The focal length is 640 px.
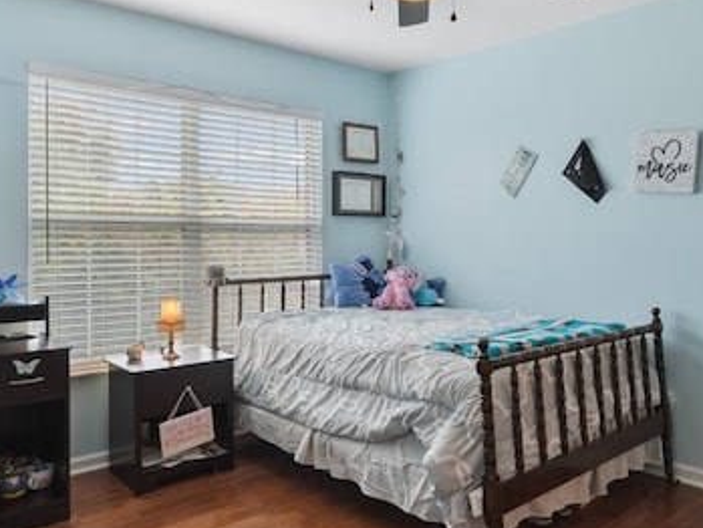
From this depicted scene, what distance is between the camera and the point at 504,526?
216 centimetres

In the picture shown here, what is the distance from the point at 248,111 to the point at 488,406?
2443 mm

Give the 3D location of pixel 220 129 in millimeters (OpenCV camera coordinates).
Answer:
(-757, -778, 3716)

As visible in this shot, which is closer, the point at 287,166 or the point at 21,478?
the point at 21,478

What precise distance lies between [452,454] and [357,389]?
2.16ft

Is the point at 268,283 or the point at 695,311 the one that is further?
the point at 268,283

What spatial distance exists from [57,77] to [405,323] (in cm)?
210

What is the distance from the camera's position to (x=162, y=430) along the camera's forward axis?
117 inches

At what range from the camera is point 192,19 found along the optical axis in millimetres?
3435

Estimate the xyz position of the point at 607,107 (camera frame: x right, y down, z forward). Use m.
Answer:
(1.34, -0.82, 3.28)

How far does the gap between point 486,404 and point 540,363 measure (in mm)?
385

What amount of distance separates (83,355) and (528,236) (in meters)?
2.50

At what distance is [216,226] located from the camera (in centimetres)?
372

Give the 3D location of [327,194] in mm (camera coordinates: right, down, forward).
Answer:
(-158, -462, 4230)

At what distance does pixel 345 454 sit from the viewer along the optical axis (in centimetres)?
274

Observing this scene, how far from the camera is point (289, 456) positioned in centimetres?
346

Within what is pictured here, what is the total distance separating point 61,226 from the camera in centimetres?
319

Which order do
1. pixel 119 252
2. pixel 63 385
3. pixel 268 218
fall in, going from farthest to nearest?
pixel 268 218, pixel 119 252, pixel 63 385

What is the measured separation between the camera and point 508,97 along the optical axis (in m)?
3.77

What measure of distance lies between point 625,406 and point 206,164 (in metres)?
2.52

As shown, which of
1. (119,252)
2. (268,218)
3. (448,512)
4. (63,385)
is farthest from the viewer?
(268,218)

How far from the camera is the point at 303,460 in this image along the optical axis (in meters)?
2.93
